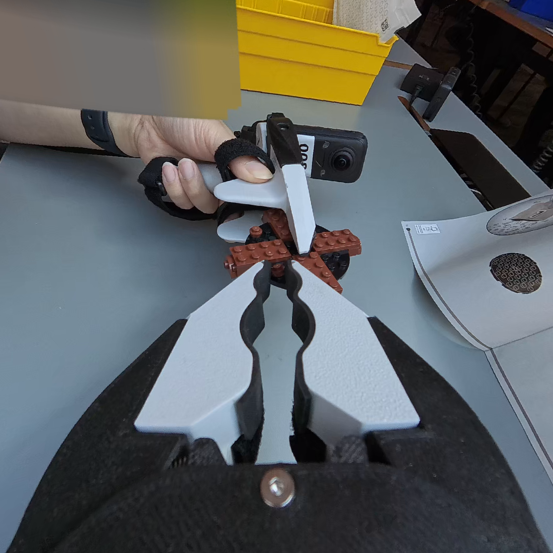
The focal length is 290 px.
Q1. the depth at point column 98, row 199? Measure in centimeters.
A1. 28.7 centimeters.

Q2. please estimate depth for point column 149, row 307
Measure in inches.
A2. 9.1 inches.

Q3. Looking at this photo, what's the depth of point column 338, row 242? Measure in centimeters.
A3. 17.5 centimeters.

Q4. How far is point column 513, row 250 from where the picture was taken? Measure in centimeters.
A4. 24.6 centimeters.

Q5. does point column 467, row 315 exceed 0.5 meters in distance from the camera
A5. No.

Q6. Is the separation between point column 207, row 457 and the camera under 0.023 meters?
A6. No.

